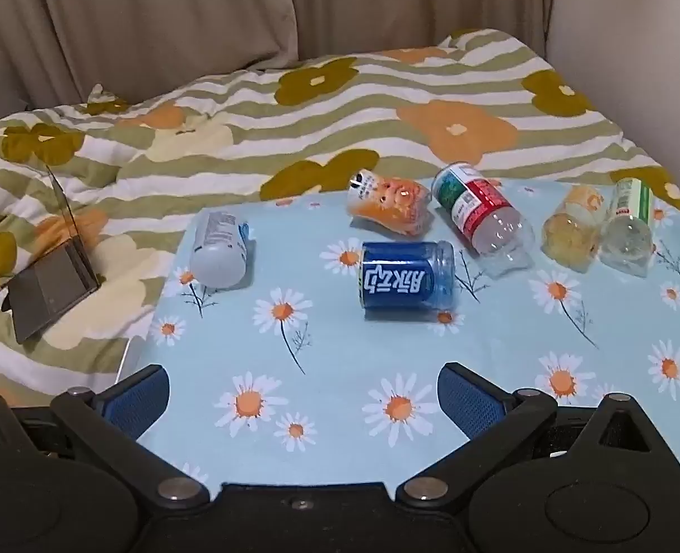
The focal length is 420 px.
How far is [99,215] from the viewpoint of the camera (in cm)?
89.9

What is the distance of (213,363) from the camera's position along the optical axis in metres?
0.385

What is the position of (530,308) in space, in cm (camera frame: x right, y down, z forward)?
(19.0, 3.1, 38.4)

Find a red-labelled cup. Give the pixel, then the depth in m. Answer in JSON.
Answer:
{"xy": [483, 218], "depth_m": 0.398}

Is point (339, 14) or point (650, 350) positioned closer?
point (650, 350)

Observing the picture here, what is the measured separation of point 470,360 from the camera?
0.359 meters

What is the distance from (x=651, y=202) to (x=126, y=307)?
2.687 feet

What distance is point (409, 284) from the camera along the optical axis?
1.188ft

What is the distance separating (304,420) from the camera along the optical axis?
0.341 meters

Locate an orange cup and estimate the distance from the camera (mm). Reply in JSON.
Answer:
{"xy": [390, 201], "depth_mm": 436}

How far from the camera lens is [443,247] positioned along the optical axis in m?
0.373

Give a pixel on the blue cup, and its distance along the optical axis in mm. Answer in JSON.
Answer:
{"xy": [407, 280], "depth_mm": 362}

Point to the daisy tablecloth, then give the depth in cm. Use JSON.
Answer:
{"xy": [312, 389], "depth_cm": 35.9}

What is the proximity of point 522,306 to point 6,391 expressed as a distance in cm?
93.3

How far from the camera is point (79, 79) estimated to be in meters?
1.308

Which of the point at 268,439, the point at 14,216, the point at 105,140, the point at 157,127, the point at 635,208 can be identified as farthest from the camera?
the point at 157,127

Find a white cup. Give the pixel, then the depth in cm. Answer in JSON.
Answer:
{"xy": [220, 249], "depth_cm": 41.2}

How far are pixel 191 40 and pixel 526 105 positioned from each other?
1.122 m

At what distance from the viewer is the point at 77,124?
45.07 inches

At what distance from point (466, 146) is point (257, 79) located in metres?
0.743

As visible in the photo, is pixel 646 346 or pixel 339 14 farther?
pixel 339 14

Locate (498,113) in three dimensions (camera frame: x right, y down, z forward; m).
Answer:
(0.411, -0.412, 0.957)
